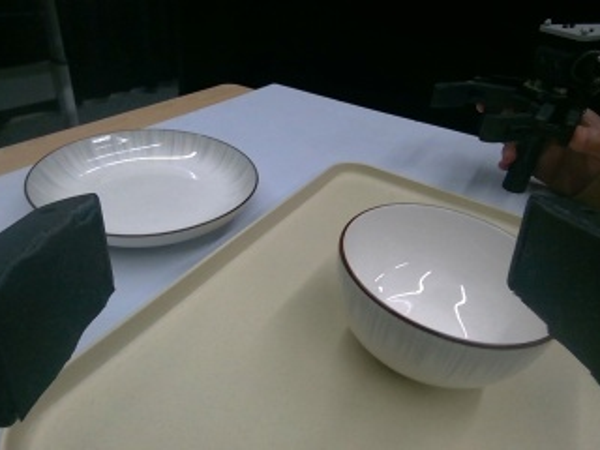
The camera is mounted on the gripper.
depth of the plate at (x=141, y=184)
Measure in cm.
36.6 centimeters
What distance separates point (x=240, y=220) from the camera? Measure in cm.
34.2 centimeters
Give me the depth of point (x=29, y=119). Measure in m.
1.961 meters
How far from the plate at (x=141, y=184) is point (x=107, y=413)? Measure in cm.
22.5 centimeters
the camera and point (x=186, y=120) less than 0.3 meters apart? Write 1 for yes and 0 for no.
0
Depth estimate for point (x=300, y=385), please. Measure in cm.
21.6 centimeters
